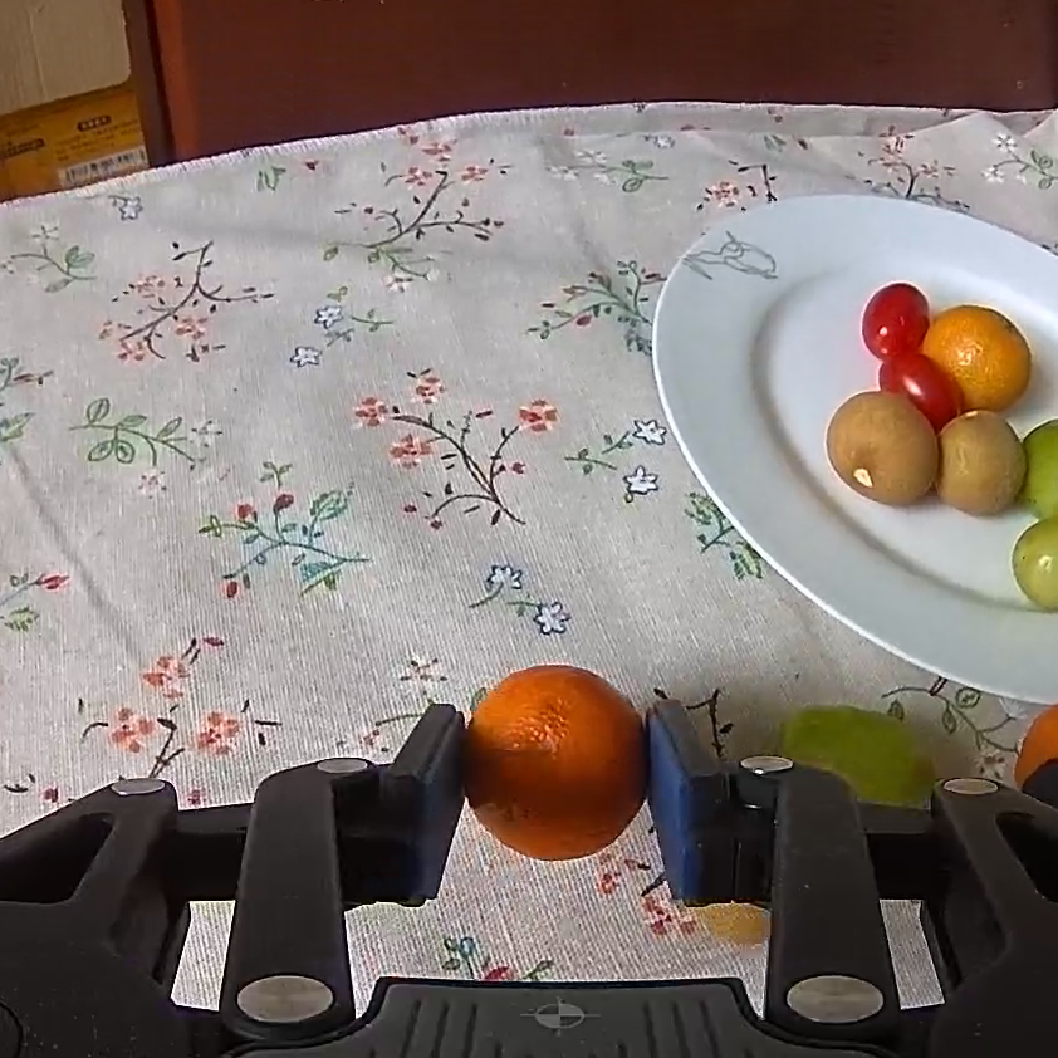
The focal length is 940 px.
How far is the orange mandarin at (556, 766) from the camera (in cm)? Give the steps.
Real size ≈ 3.1 cm
Edge pixels: (556, 666), (556, 861)
Size in pixels = 861 − 666 = 195 px
Distance = focal length × real size ÷ size in pixels = 940 × 3.1 ÷ 195 = 14.9 cm
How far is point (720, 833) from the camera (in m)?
0.103
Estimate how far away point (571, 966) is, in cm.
16.1
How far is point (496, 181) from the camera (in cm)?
31.5
